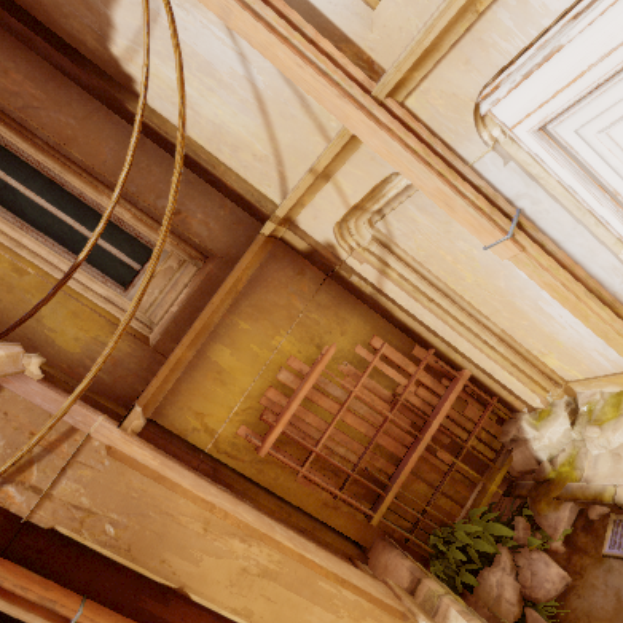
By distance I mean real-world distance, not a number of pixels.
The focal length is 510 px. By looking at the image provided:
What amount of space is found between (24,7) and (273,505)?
580 centimetres

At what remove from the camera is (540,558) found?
561 cm

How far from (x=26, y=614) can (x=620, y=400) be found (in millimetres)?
6061

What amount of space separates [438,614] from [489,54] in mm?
4692

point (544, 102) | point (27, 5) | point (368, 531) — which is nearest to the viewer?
point (544, 102)

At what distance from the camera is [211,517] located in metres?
4.01

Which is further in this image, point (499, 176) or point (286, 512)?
point (286, 512)

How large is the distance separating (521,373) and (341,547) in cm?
304

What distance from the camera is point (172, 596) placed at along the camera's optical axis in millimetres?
4217

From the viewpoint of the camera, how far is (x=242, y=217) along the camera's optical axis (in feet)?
19.9

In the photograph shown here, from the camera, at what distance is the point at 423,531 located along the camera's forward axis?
637 cm

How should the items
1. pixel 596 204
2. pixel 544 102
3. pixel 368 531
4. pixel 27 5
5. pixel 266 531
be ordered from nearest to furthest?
1. pixel 544 102
2. pixel 596 204
3. pixel 266 531
4. pixel 27 5
5. pixel 368 531

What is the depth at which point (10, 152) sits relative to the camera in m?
5.97

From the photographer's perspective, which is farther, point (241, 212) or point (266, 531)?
point (241, 212)

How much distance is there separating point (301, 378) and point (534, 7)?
14.1ft

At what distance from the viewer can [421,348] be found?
6.27 m

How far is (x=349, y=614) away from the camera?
4.26 m

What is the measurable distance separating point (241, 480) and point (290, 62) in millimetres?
4371

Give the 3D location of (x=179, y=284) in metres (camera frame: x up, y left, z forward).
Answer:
(0.31, 1.53, 6.11)

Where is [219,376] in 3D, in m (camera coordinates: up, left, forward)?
(-0.74, 1.02, 5.81)

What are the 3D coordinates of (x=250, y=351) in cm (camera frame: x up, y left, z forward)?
(-46, 67, 589)

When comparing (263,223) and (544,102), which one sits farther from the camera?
(263,223)

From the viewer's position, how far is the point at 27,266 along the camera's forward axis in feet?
18.5
